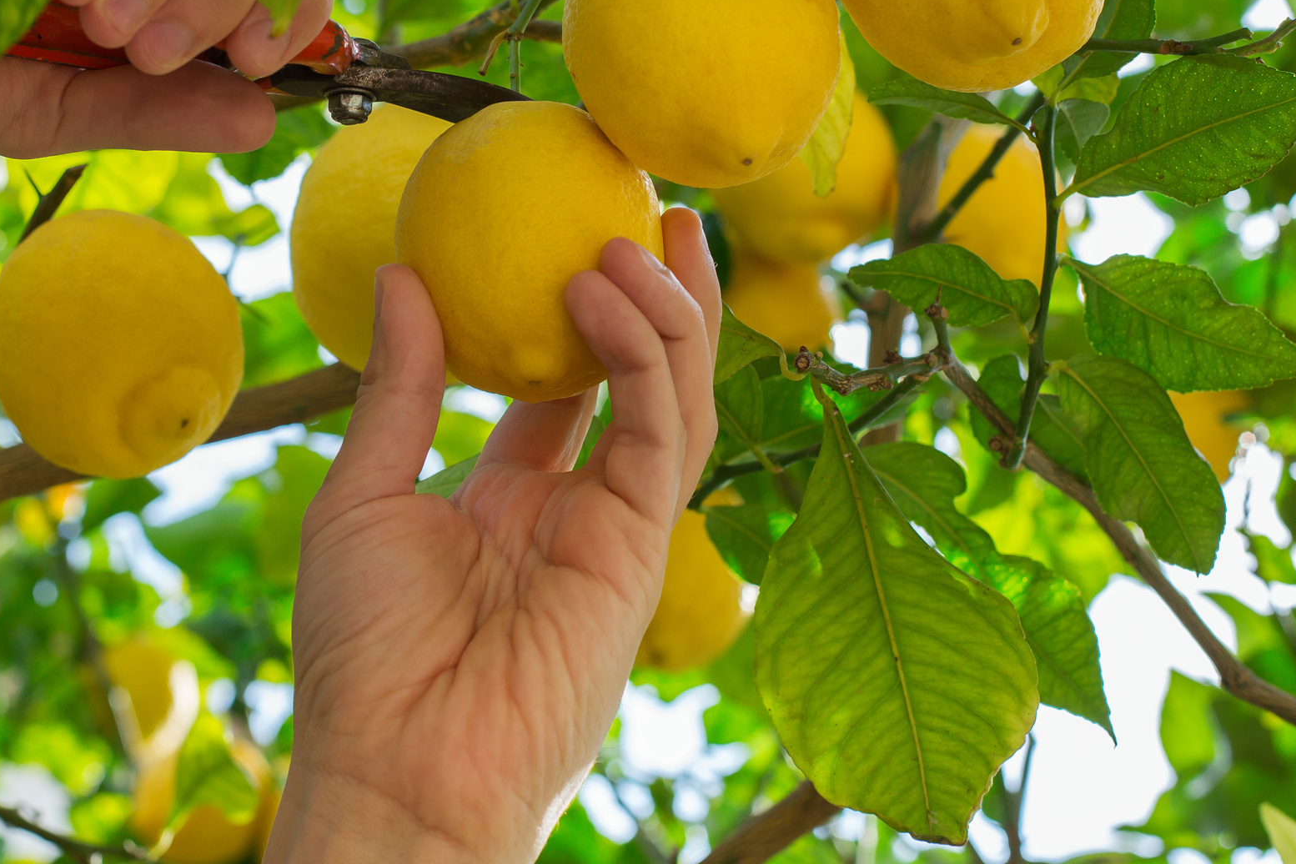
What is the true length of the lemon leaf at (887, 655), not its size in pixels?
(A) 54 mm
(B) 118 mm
B
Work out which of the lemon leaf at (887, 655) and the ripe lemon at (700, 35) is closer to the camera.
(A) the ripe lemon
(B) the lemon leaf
A
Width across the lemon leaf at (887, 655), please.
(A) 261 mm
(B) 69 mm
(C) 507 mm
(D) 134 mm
B
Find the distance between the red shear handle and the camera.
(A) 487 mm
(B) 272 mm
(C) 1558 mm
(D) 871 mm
A
